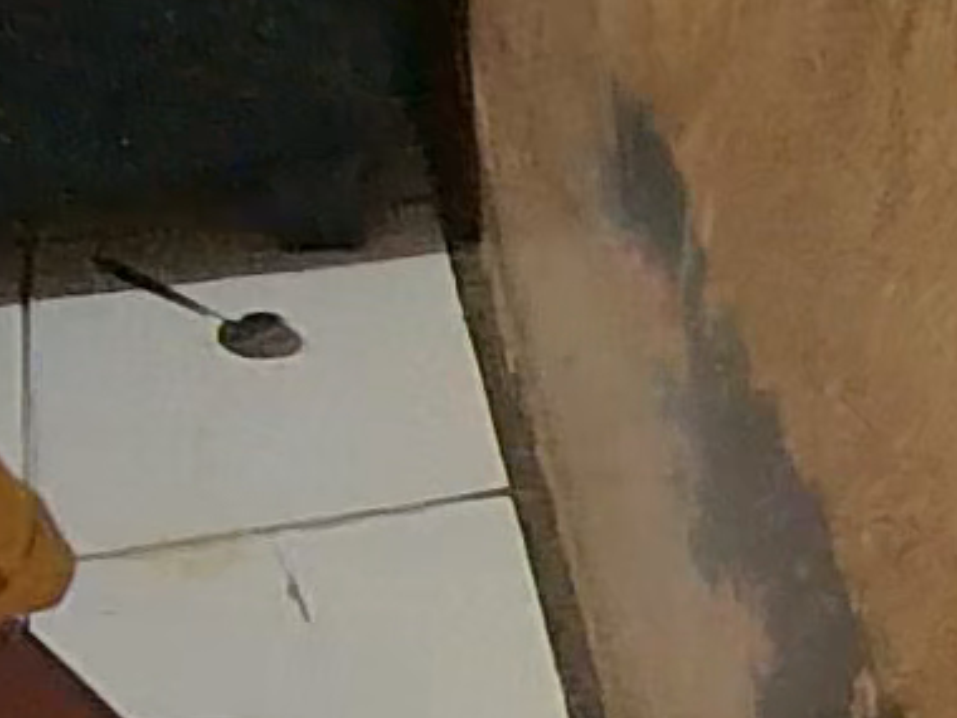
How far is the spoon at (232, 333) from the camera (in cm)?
102.5
